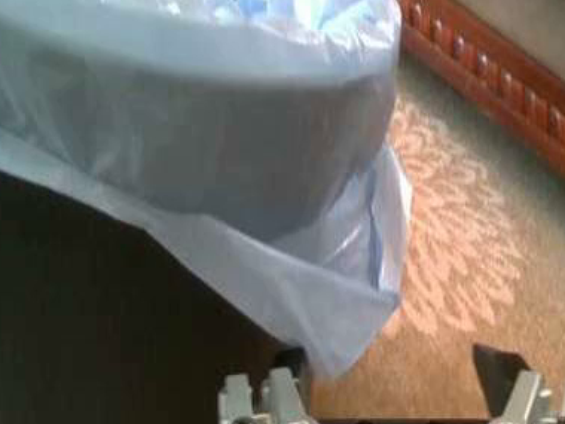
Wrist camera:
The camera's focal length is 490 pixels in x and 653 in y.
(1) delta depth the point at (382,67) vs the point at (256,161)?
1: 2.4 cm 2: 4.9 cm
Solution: 1
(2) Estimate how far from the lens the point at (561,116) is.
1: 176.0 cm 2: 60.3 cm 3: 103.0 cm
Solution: 2
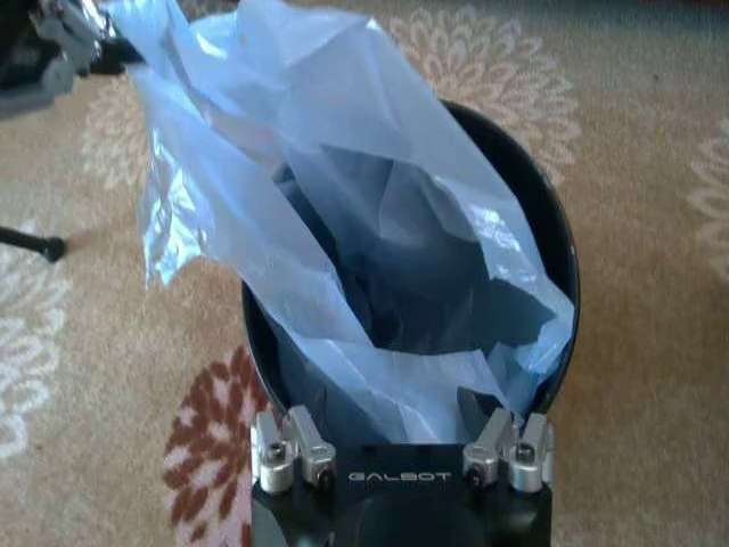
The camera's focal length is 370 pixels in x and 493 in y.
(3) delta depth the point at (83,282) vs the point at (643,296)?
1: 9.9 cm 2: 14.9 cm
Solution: 1
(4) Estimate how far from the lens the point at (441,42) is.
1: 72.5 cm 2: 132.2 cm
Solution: 1
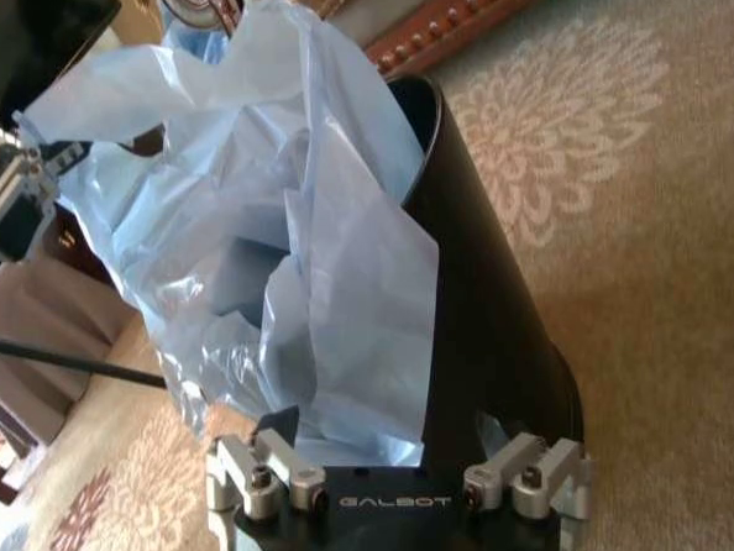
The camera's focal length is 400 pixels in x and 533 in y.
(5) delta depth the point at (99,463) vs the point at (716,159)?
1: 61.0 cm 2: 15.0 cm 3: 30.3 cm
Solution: 1
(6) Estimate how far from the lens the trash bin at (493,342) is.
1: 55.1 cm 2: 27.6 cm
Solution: 2
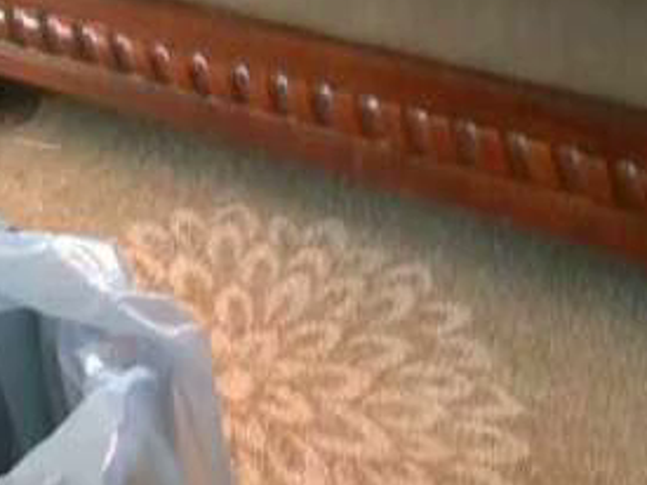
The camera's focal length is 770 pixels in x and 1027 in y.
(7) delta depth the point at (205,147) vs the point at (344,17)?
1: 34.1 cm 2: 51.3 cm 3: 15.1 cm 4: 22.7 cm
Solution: 4
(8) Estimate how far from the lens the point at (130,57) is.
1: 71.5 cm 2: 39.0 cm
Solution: 1
